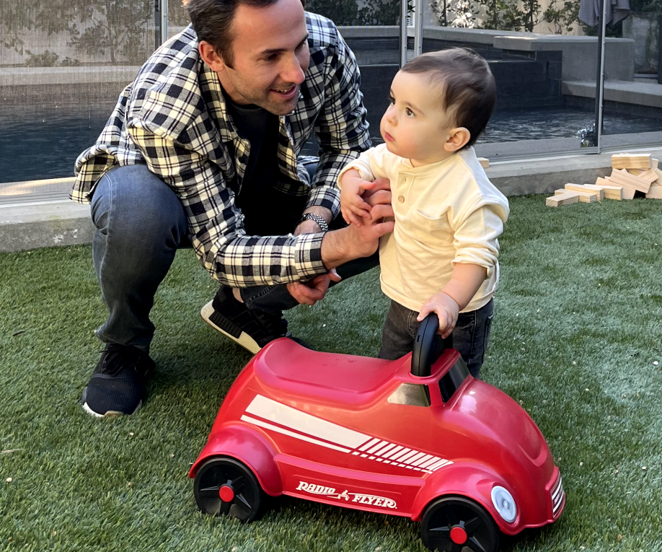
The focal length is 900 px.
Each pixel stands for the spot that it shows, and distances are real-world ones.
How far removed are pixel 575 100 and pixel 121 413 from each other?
3.91m

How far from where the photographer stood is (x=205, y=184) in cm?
216

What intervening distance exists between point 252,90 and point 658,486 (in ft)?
4.07

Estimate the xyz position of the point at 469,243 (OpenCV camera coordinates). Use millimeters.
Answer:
(275, -65, 1802)

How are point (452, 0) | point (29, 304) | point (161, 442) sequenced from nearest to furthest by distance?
1. point (161, 442)
2. point (29, 304)
3. point (452, 0)

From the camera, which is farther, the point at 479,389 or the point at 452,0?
the point at 452,0

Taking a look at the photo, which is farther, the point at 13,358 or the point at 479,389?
the point at 13,358

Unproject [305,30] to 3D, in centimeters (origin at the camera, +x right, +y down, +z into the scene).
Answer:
(-6, -56, 204)

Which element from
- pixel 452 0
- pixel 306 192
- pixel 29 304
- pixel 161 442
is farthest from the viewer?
pixel 452 0

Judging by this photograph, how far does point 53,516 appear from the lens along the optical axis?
1832 mm

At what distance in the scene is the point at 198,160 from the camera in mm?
2154

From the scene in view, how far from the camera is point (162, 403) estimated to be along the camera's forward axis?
235 cm

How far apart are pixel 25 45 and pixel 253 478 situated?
2.92m

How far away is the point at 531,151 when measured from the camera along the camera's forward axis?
531 centimetres

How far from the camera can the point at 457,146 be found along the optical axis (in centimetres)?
185

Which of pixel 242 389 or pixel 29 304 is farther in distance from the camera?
pixel 29 304

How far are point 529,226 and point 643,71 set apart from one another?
197cm

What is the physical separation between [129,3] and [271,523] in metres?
3.03

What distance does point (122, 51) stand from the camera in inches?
166

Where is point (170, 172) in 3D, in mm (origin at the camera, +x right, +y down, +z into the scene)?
(-382, -246, 2148)

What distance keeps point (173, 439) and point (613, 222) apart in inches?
107

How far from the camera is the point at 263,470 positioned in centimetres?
177

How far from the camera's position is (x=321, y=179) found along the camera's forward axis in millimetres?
2488
